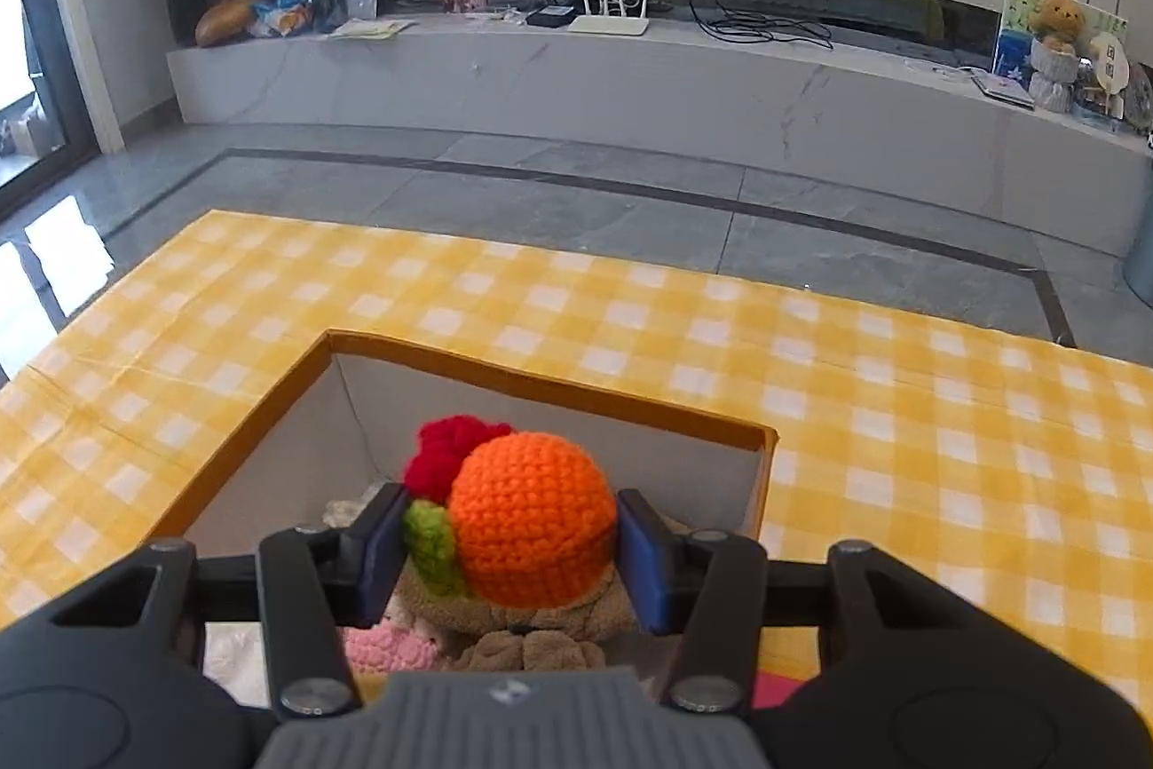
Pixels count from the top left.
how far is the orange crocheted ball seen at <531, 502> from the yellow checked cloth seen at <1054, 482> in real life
The direct distance between the yellow checked cloth seen at <1054, 482> and the orange crocheted ball seen at <531, 502> works out to 40.9cm.
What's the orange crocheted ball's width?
A grasp on the orange crocheted ball requires a jaw opening of about 3.0cm.
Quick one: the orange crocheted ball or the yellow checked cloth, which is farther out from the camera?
From the camera's viewpoint, the farther of the yellow checked cloth and the orange crocheted ball is the yellow checked cloth.
